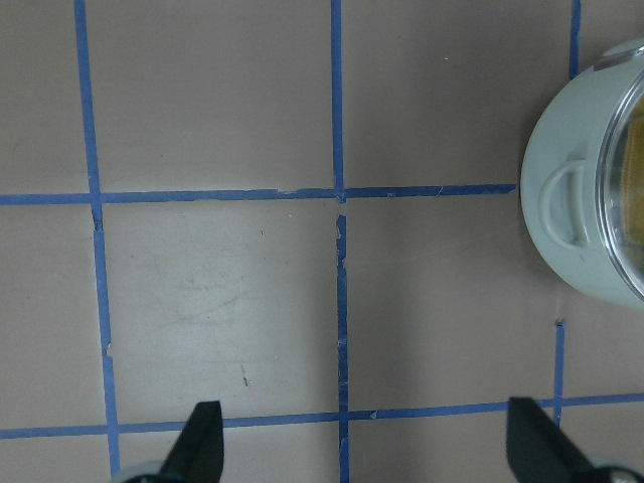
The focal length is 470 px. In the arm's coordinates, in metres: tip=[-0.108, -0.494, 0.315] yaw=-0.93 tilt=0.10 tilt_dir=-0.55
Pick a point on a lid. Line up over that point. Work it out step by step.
Lid: pixel (620, 178)
Where the gripper would land: (311, 276)
Gap right in the picture ≈ 0.232 m
Gap up in the picture ≈ 0.087 m
Picture right, in the arm's axes = (cos(yaw), sin(yaw)) = (cos(-0.93), sin(-0.93)) = (0.598, -0.802)
Picture up, in the arm's axes = (-sin(yaw), cos(yaw)) = (0.802, 0.598)
Move = gap right × picture right + gap up × picture up = 0.232 × (0.598, -0.802) + 0.087 × (0.802, 0.598) = (0.209, -0.134) m
Goal = tip + move = (-0.108, -0.494) + (0.209, -0.134) = (0.101, -0.628) m
Distance to move = √(0.209² + (-0.134)²) = 0.248 m
Lined up to begin with (within 0.02 m)? 0.248 ≥ 0.02, so no
